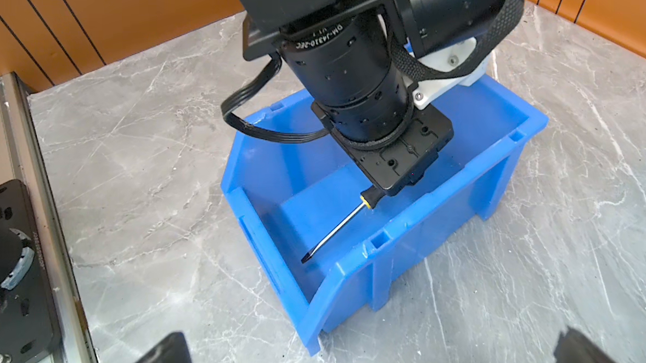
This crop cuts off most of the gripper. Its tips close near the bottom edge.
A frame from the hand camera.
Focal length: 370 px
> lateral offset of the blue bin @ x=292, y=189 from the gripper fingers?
8.0 centimetres left.
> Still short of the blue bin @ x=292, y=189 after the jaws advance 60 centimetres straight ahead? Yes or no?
No.
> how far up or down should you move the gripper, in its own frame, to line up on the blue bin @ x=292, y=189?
12.7 centimetres down.
